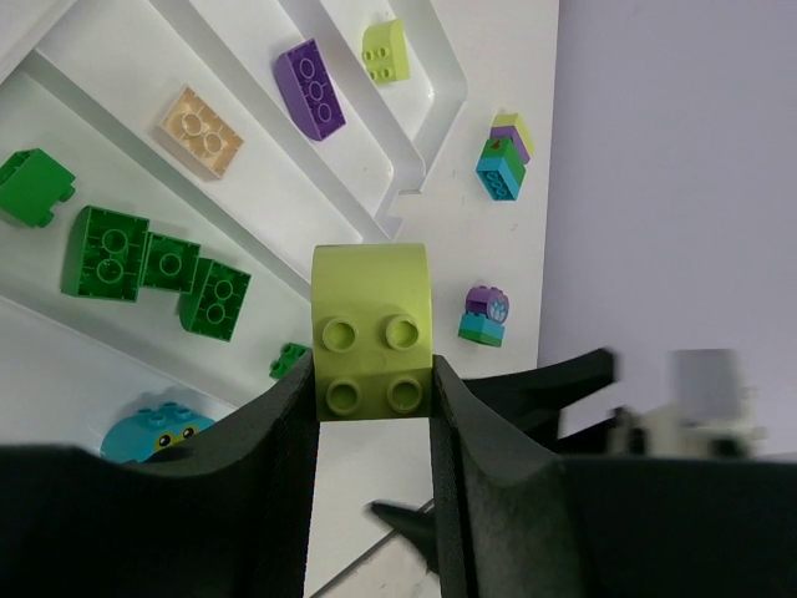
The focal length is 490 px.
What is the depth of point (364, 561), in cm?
51.9
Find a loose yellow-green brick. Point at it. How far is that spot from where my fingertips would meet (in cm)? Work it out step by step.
Where the fingertips would meet: pixel (377, 360), depth ~ 14.9 cm
Loose yellow-green brick: pixel (387, 51), depth ~ 40.3 cm
Forward = object depth - fingertip depth = 40.3 - 14.9 = 25.4 cm
Right of the fingertips ~ -0.2 cm
Down from the fingertips ~ -22.6 cm
Straight-line distance = sqrt(forward**2 + right**2 + down**2) = sqrt(25.4**2 + (-0.2)**2 + (-22.6)**2) = 34.0 cm
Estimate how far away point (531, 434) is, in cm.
28.5
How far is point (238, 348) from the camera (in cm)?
35.6
